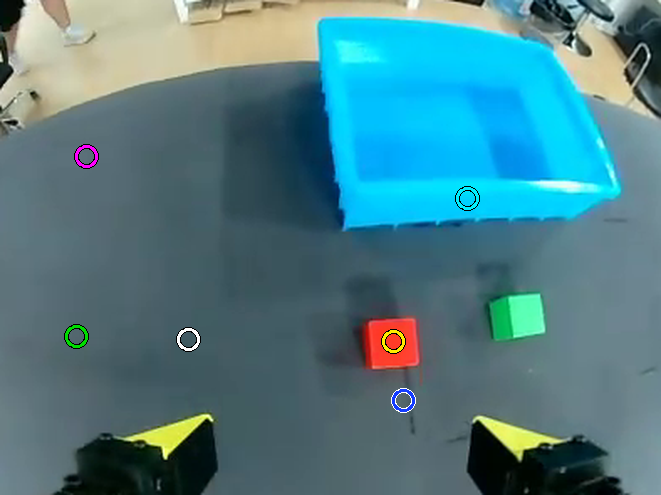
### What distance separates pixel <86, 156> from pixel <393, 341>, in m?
0.318 m

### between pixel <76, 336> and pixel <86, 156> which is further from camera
pixel <86, 156>

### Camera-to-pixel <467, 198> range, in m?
0.210 m

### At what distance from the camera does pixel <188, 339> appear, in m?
0.228 m

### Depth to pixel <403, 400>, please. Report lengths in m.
0.220 m

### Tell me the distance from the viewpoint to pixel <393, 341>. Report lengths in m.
0.208 m

